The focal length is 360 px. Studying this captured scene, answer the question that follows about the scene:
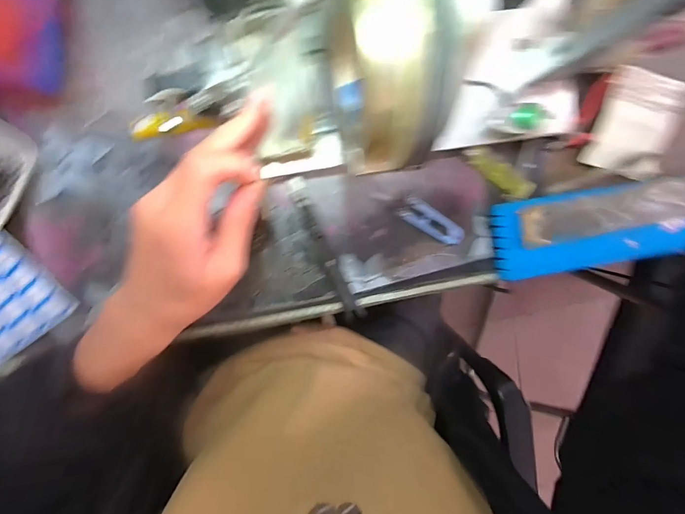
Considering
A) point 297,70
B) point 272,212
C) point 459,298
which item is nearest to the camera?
point 297,70

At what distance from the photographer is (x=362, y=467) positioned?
334mm

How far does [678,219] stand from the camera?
408 mm

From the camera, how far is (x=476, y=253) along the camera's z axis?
1.303 ft

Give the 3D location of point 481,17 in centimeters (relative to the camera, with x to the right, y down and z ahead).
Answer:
(6.3, -10.9, 16.5)

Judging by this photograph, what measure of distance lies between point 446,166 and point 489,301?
816 millimetres

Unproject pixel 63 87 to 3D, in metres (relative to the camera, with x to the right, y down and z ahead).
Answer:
(-0.251, -0.152, 0.310)

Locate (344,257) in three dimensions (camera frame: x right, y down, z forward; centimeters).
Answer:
(0.1, 0.0, 37.8)

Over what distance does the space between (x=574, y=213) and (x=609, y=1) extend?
0.635 feet

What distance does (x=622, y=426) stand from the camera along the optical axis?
0.385 metres

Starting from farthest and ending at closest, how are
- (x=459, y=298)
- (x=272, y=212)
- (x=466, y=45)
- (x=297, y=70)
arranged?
1. (x=459, y=298)
2. (x=272, y=212)
3. (x=297, y=70)
4. (x=466, y=45)

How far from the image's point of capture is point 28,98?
29.3 cm

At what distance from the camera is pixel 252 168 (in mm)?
207

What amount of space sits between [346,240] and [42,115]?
0.301 m

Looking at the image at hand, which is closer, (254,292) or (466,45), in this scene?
(466,45)

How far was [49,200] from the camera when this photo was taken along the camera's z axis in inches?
12.92

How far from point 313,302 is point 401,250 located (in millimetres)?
110

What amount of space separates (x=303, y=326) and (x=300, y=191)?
0.213 m

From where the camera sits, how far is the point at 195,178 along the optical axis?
0.183m

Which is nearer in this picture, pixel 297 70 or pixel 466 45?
pixel 466 45

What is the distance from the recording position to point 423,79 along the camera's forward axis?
0.173m

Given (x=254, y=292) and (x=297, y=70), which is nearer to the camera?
(x=297, y=70)

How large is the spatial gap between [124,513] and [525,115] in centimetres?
46.7
